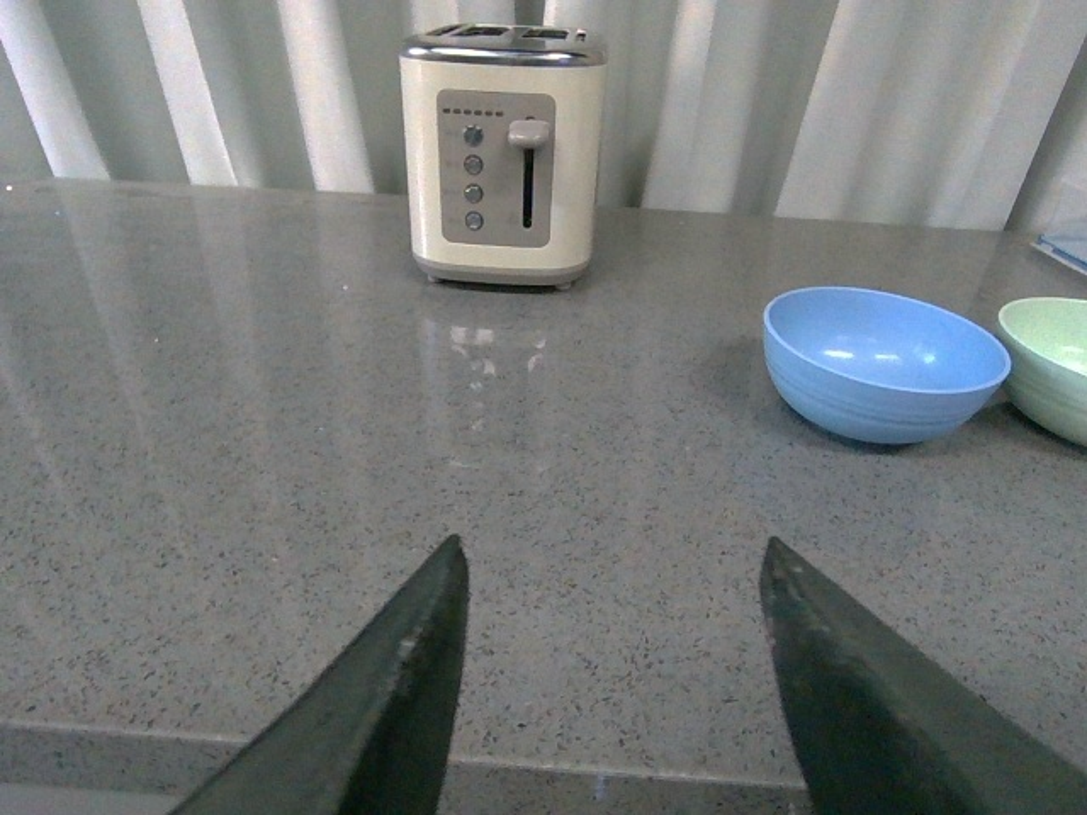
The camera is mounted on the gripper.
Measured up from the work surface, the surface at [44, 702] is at 0 cm.
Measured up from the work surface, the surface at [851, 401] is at 4 cm.
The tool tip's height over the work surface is 15 cm.
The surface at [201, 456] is 0 cm above the work surface.
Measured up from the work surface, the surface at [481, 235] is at 5 cm.
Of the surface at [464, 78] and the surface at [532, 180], the surface at [464, 78] is higher.
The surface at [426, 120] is 13 cm above the work surface.
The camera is 22 cm above the work surface.
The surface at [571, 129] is 13 cm above the work surface.
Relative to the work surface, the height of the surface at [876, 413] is 4 cm.
